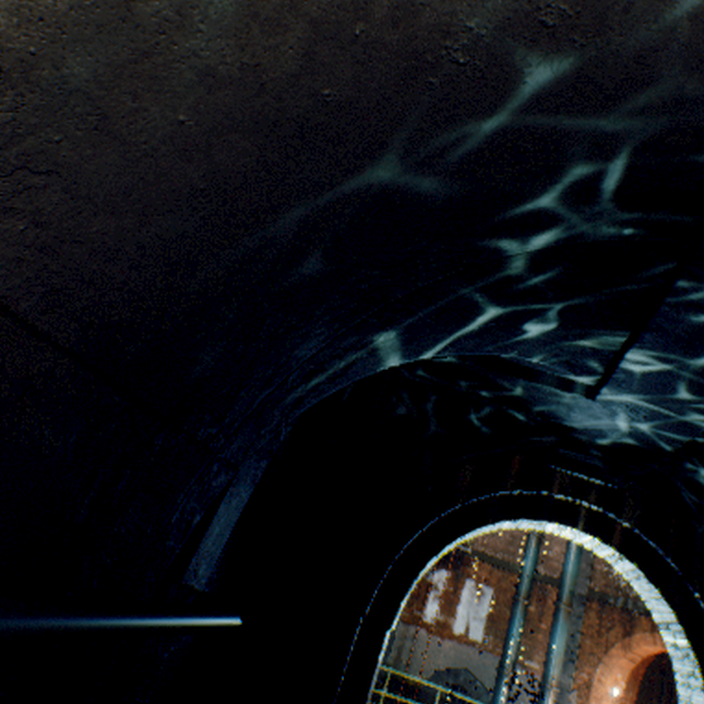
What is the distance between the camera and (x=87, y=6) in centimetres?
105

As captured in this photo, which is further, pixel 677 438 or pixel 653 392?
pixel 677 438

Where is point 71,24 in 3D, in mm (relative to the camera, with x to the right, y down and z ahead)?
(-510, -603, 1057)

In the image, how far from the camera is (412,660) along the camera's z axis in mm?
19786

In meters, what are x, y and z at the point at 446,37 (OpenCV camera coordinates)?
(0.27, -0.88, 1.53)

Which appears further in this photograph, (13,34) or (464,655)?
(464,655)

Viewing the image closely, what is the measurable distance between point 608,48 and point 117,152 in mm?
1471

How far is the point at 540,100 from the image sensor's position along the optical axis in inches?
73.0

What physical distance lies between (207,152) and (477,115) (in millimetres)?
912

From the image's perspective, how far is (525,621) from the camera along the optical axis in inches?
775

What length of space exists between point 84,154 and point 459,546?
65.6ft

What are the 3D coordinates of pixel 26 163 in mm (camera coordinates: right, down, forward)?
(-636, -382, 1190)

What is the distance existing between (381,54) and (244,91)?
394 mm

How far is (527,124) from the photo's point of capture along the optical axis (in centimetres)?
195

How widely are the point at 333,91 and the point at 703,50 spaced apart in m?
1.22

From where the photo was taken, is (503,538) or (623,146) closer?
(623,146)

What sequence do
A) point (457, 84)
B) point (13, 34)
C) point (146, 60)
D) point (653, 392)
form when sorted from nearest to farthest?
point (13, 34) → point (146, 60) → point (457, 84) → point (653, 392)

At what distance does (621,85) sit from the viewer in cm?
183

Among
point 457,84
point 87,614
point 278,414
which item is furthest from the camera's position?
point 278,414

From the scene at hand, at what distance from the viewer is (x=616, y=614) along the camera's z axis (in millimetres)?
18476

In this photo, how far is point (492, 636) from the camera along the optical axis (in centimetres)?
1979

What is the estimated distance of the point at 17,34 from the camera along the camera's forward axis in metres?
1.01

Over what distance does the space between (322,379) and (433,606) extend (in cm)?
1919
